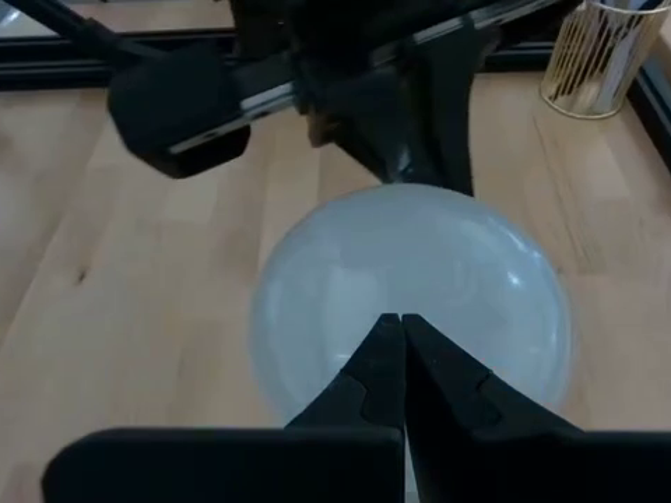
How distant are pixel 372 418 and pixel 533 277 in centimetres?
8.9

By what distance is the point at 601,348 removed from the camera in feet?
0.94

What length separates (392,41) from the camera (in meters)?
0.16

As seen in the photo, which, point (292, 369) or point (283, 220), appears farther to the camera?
point (283, 220)

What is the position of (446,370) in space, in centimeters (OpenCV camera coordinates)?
(1.9, 2.0, 7.5)

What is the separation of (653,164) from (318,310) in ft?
1.25

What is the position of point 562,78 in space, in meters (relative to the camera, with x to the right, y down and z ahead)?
(0.211, -0.160, 0.412)

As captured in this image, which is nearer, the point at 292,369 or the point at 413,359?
the point at 413,359

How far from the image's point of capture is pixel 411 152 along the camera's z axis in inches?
6.32

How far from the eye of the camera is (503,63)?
1.501 feet

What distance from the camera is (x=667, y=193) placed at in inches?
14.03

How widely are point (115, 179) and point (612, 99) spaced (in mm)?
454

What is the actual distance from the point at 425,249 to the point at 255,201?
26.5 cm

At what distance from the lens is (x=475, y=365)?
0.251 feet

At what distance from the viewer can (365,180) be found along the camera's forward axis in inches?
15.18

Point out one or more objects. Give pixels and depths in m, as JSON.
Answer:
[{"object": "pen cup", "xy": [596, 57], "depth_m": 0.385}]

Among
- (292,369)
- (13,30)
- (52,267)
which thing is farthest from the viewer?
(13,30)

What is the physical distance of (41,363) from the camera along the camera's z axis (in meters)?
0.31
